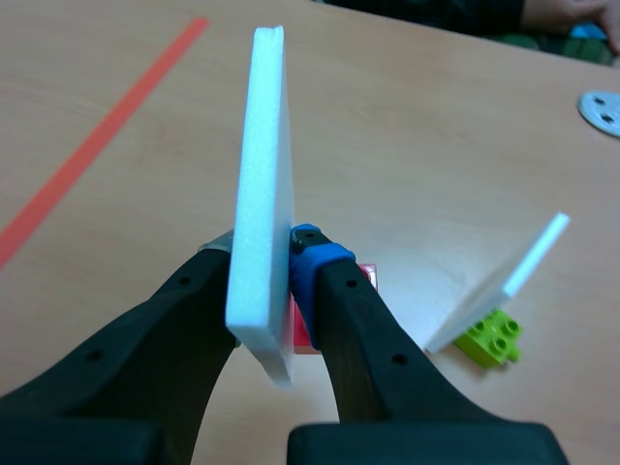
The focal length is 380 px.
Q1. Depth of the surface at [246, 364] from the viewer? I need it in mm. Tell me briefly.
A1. Close to 235mm.

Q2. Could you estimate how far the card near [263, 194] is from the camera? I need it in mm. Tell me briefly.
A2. Roughly 82mm from the viewpoint.

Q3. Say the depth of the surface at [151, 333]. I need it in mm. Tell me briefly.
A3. Somewhere near 71mm.

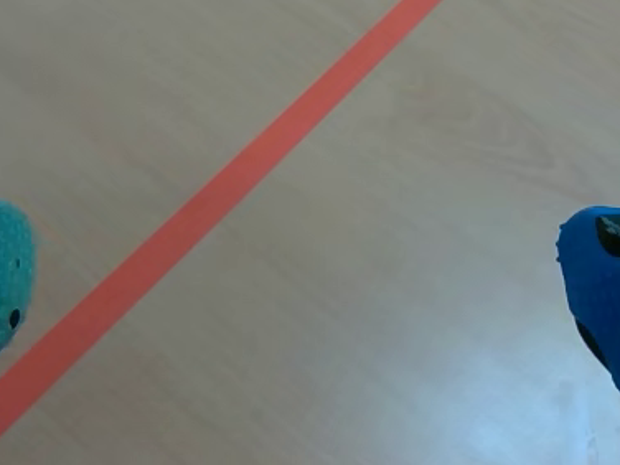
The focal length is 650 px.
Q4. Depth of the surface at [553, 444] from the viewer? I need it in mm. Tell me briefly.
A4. Close to 281mm.

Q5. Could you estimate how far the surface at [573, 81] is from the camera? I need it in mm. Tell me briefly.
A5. Roughly 389mm from the viewpoint.

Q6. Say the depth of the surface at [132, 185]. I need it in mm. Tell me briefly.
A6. Somewhere near 340mm.

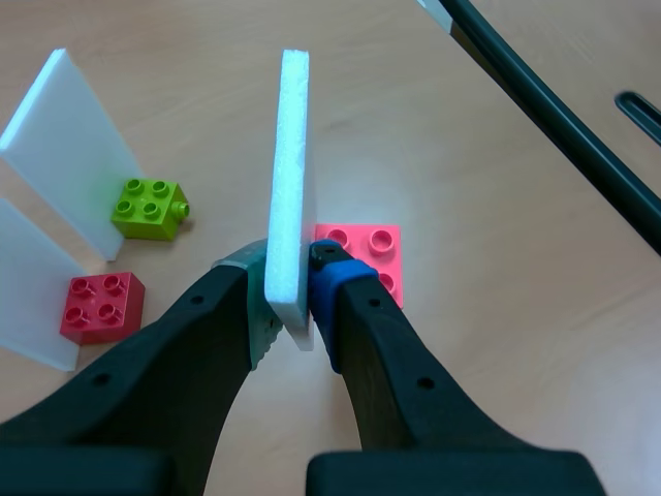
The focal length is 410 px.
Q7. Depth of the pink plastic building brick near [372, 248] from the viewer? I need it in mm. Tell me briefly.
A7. Close to 147mm.

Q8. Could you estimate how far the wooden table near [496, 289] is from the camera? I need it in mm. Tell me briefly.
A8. Roughly 223mm from the viewpoint.

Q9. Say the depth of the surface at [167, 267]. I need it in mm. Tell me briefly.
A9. Somewhere near 243mm.

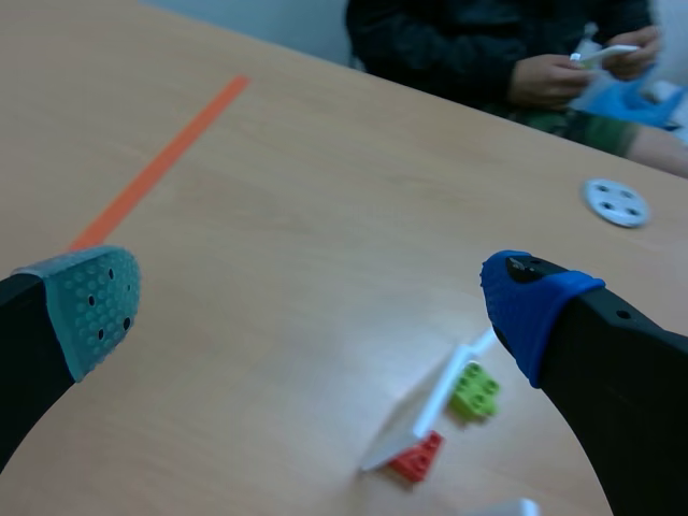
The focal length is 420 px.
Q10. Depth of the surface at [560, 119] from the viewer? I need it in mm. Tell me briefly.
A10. Close to 703mm.

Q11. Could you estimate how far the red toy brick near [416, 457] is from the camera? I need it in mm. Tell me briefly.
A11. Roughly 272mm from the viewpoint.

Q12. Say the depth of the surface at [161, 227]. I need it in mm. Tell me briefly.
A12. Somewhere near 375mm.

